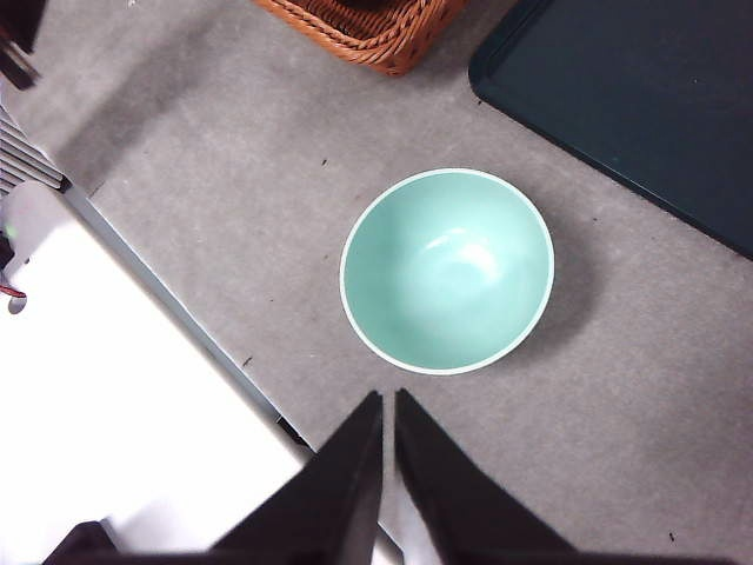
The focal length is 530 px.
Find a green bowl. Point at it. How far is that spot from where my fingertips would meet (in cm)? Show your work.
Where the fingertips would meet: at (390, 408), depth ≈ 12.3 cm
Green bowl: at (447, 271), depth ≈ 34.5 cm
Forward = object depth - fingertip depth = 34.5 - 12.3 = 22.2 cm
Right of the fingertips ≈ 3.9 cm
Down from the fingertips ≈ -3.6 cm
Distance = √(forward² + right² + down²) = √(22.2² + 3.9² + (-3.6)²) = 22.8 cm
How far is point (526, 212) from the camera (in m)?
0.290
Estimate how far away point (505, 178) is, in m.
0.359
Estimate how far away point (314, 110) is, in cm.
42.0
